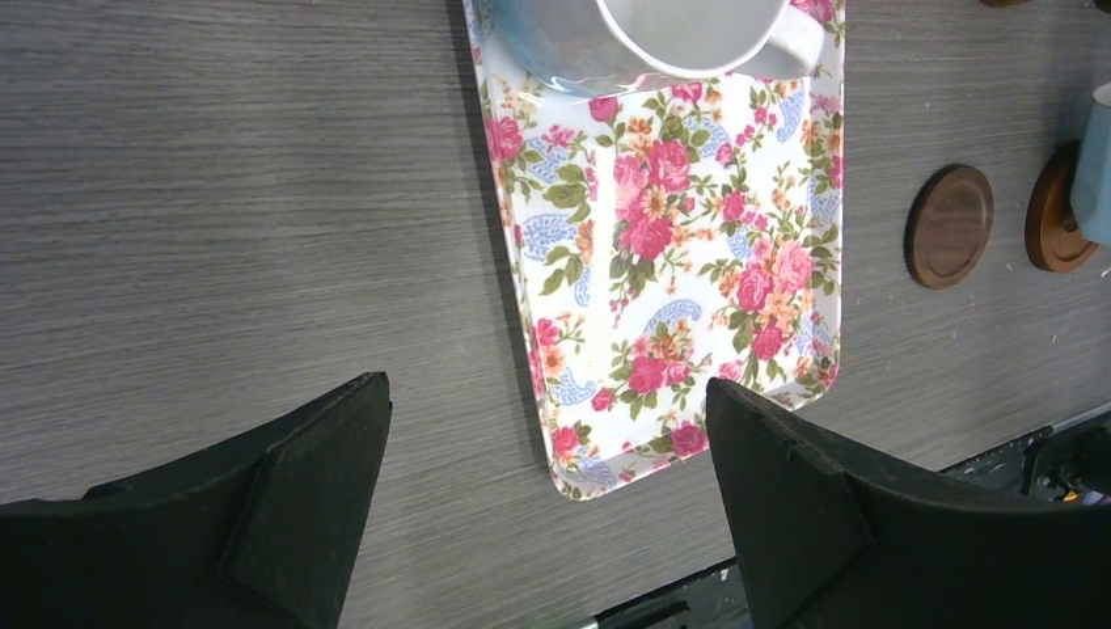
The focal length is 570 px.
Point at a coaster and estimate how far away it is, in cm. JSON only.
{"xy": [950, 212], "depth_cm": 40.4}
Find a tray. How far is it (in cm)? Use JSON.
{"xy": [668, 189], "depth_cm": 30.2}
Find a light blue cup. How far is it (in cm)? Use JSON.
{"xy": [1089, 197], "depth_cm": 43.7}
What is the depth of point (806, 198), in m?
0.347
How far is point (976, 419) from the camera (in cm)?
50.2
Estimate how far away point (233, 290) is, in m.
0.230
